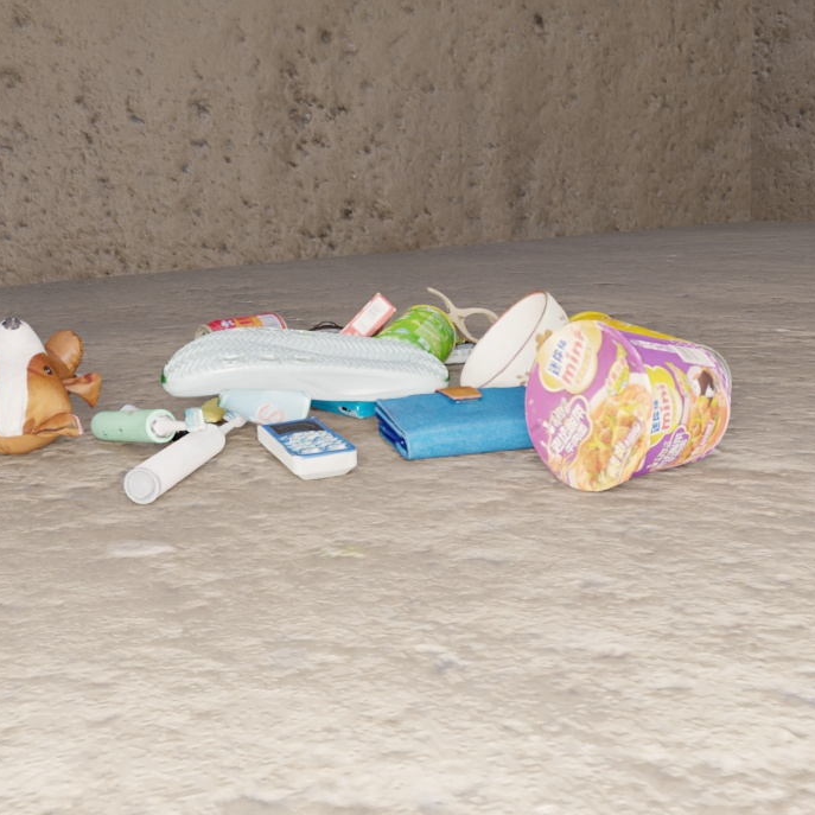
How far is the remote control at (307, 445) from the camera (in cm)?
82.8
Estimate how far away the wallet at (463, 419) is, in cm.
85.6
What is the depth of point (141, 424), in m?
0.84
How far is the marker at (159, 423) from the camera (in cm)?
97.0
